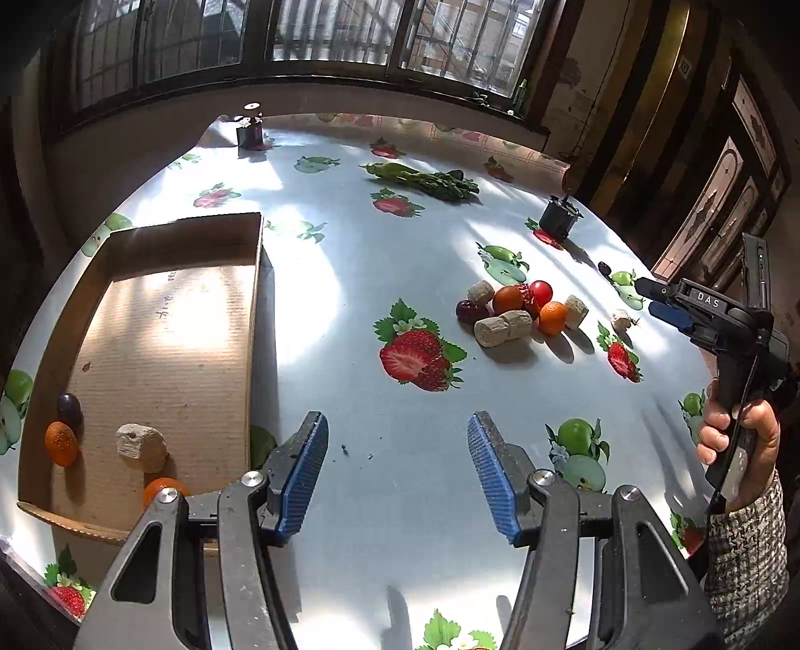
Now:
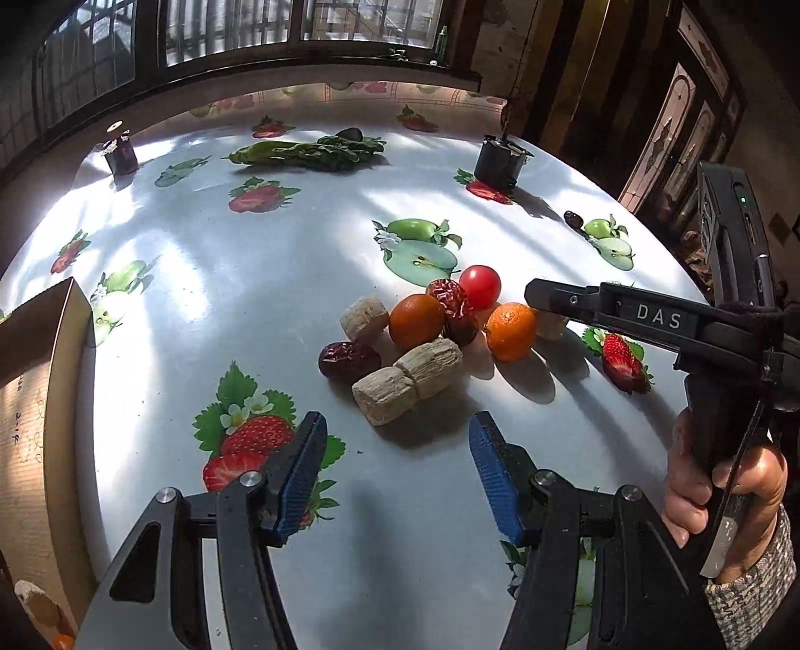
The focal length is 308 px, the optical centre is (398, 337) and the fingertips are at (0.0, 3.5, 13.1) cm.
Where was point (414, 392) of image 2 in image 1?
[508, 331]
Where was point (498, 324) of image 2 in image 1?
[546, 312]
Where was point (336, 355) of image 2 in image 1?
[469, 304]
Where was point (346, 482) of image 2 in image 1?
[466, 371]
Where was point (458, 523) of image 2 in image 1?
[523, 408]
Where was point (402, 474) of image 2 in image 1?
[496, 375]
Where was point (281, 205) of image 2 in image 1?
[413, 215]
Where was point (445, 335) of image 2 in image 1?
[523, 310]
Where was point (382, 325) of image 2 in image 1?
[489, 298]
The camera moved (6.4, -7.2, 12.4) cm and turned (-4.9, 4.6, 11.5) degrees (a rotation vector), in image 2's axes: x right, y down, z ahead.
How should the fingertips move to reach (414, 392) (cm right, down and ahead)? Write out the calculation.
Same point in image 1: (508, 331)
Lens distortion: small
With the camera's turn undone = (508, 331) rotated by (4.9, -4.6, -11.5) degrees = (476, 286)
Shift in y = 286 - 392 = -106 px
Pixels from centre = 286 - 337 = -51 px
Depth = (focal length · move down - pixels from centre · move ahead) / shift = (308 · (-7.2) - (-51) · 12.4) / (-106) = (-2217.6 - (-632.4)) / (-106) = -1585.2 / (-106) = 15.0 cm
Right of the camera = (x - centre x) · depth / focal length = (414 - 398) · 15.0 / 308 = 0.8 cm
Down from the camera = (y - centre y) · depth / focal length = (392 - 337) · 15.0 / 308 = 2.7 cm
Offset = (right, down, depth) - fingertips = (0.8, 2.7, 15.0) - (0.0, 3.5, 13.1) = (0.8, -0.8, 1.9) cm
Would the fingertips close on that exact spot? no
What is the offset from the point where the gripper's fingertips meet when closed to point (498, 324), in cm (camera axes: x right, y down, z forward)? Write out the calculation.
Same point in image 1: (546, 312)
Lens distortion: too large to triangulate
Depth by eye ≈ 17.0 cm
Right of the camera ≈ 5.7 cm
Down from the camera ≈ -0.7 cm
Offset = (right, down, depth) - fingertips = (5.7, -0.7, 17.0) - (0.0, 3.5, 13.1) = (5.7, -4.2, 3.9) cm
Would the fingertips close on that exact spot? no
